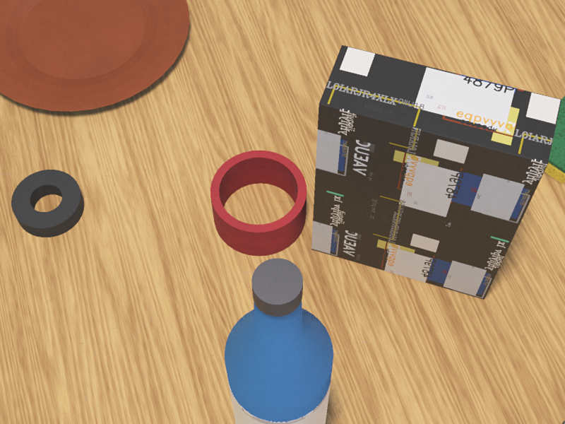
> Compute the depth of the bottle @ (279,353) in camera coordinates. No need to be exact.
about 555 mm
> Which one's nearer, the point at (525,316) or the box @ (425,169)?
the box @ (425,169)
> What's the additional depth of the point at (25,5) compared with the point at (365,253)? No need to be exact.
about 187 mm
